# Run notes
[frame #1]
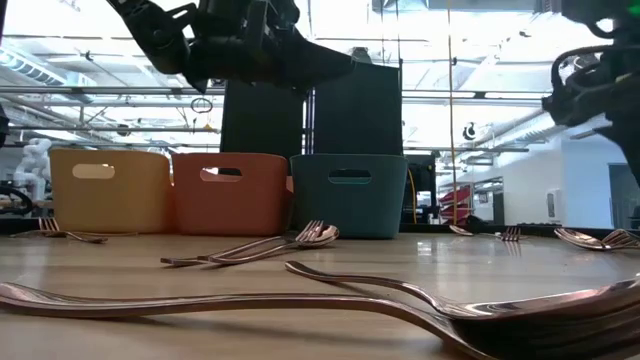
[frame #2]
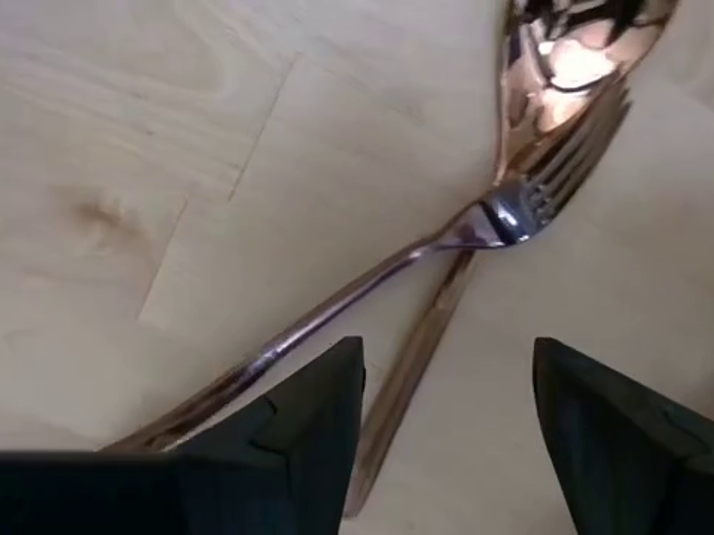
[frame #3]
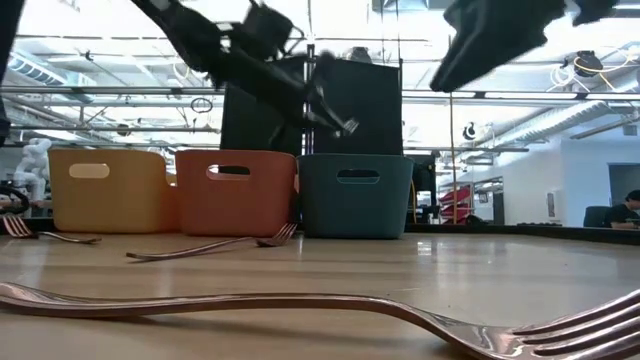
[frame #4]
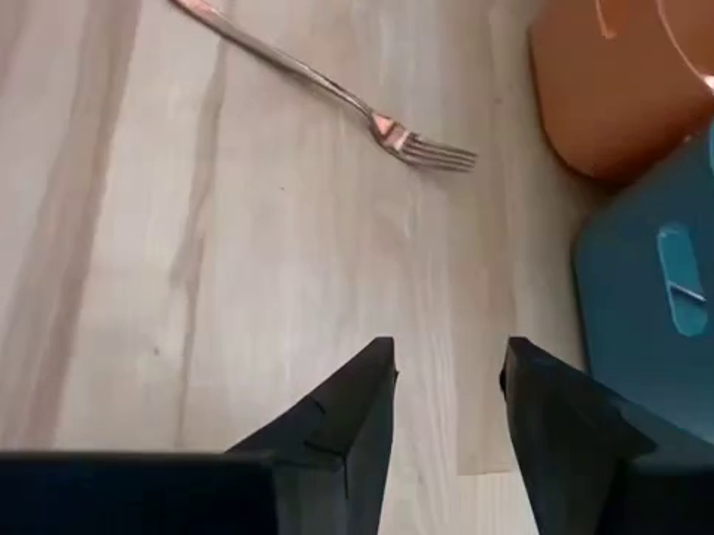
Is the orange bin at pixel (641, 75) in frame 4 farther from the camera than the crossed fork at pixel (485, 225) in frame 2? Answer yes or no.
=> yes
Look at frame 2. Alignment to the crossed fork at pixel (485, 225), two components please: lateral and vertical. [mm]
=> right: 14mm; up: 17mm
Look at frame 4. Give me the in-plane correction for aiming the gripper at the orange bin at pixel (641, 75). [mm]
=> right: 126mm; up: 64mm
